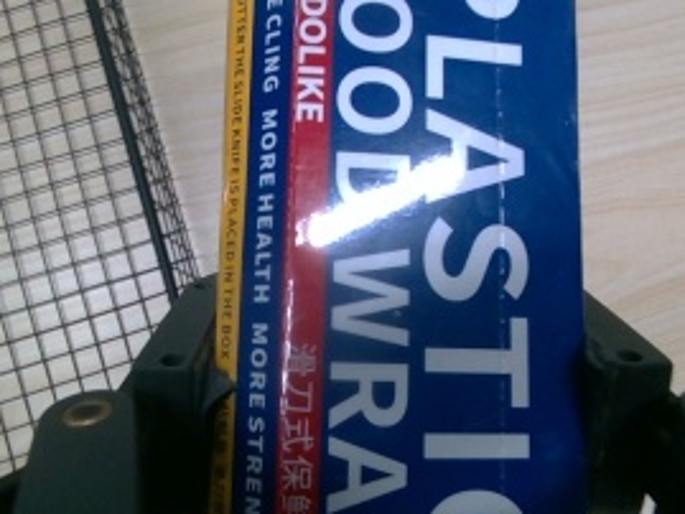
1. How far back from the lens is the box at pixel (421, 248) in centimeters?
Its depth is about 7.7 centimeters.
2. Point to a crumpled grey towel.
There isn't a crumpled grey towel in this view.
